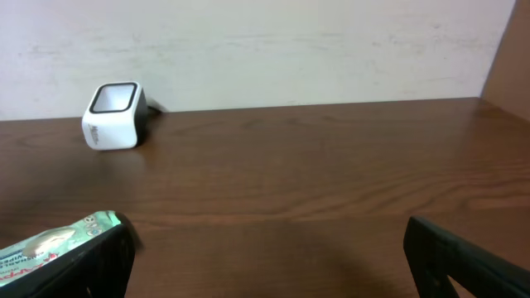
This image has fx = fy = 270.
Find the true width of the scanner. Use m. Somewhere near 0.105 m.
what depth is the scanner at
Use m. Looks like 0.464 m.
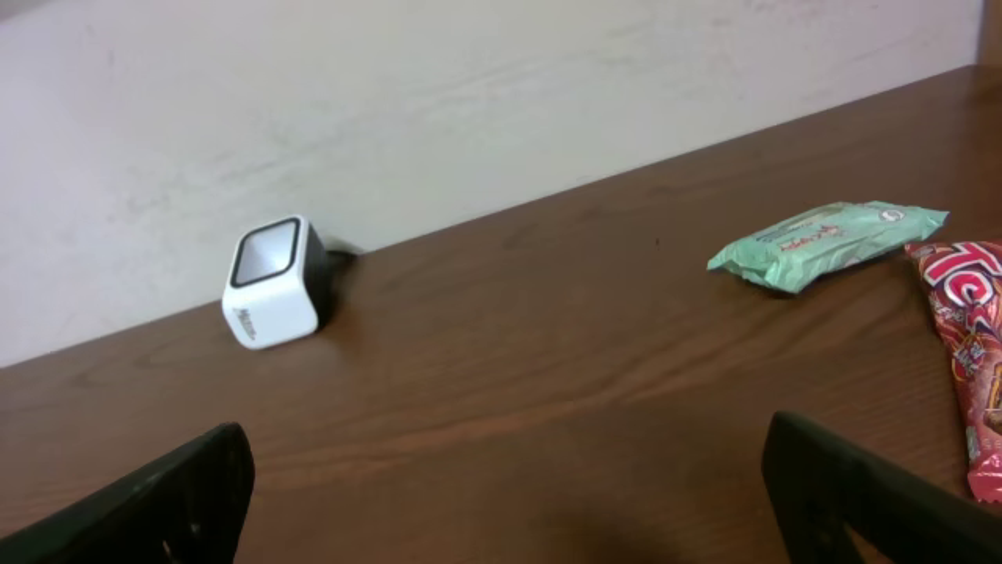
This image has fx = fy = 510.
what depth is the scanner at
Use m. Looks like 0.466 m.
